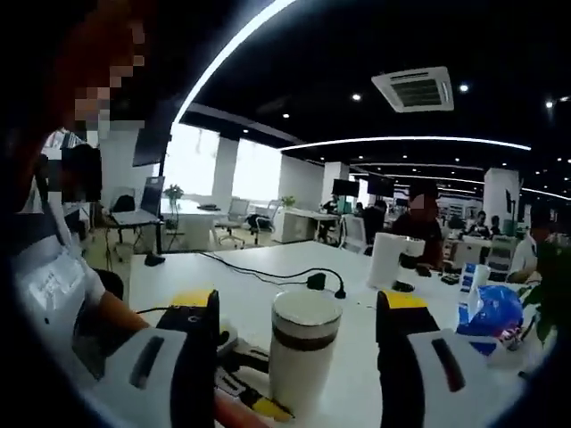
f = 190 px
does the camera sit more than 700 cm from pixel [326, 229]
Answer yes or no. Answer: No
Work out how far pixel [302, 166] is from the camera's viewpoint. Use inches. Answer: 250.9 in
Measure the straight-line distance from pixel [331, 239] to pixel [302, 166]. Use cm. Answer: 297.4 cm
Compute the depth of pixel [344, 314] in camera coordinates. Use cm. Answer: 46.3 cm
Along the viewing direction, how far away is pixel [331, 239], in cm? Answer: 448.6 cm
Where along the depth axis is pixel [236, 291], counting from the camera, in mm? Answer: 538 mm
